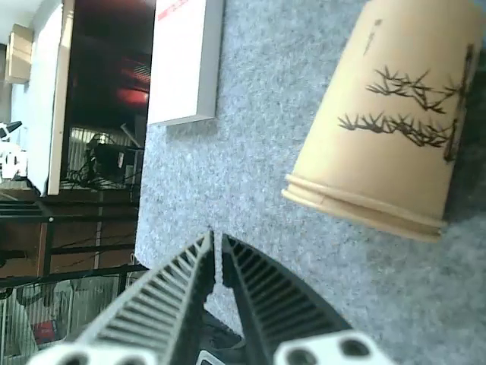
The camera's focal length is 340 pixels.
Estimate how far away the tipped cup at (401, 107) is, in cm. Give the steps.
Real size ≈ 5.3 cm
Edge pixels: (328, 84), (462, 126)
Size in the image = √((462 - 328)² + (126 - 84)²) = 140 px
Depth = focal length · real size / size in the image = 340 · 5.3 / 140 = 12.9 cm
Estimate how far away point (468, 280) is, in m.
0.157
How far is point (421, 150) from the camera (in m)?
0.124
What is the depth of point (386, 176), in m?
0.124
